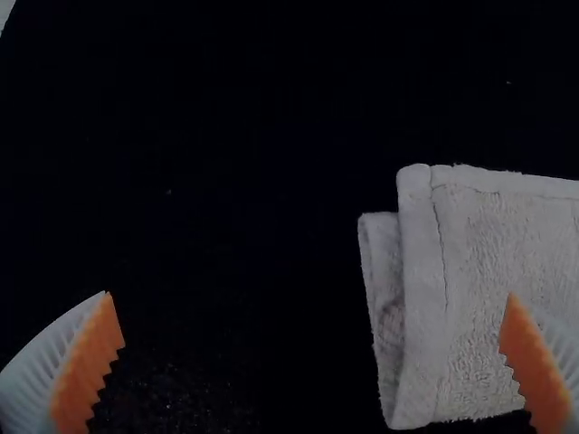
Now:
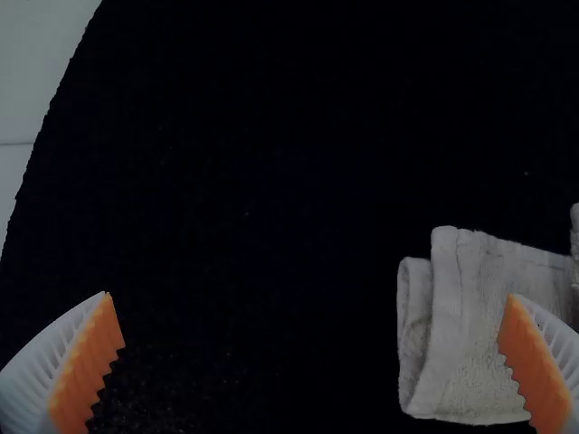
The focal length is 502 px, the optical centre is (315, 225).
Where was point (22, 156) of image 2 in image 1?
out of view
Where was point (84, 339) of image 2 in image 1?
on the gripper
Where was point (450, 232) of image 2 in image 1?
[420, 172]
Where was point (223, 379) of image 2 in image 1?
[170, 399]
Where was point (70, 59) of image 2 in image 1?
out of view
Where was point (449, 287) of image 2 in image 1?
[422, 249]
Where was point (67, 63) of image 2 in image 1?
out of view
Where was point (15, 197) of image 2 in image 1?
out of view
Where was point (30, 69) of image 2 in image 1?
out of view
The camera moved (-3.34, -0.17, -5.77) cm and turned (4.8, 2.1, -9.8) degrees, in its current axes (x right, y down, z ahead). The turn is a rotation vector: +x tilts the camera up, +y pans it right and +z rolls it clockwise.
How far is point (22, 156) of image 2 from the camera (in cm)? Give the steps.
In image 1: out of view, so can't triangulate
Depth ≈ 28.7 cm
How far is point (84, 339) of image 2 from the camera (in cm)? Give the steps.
In image 1: it moves with the camera, so can't triangulate
Depth ≈ 9.7 cm
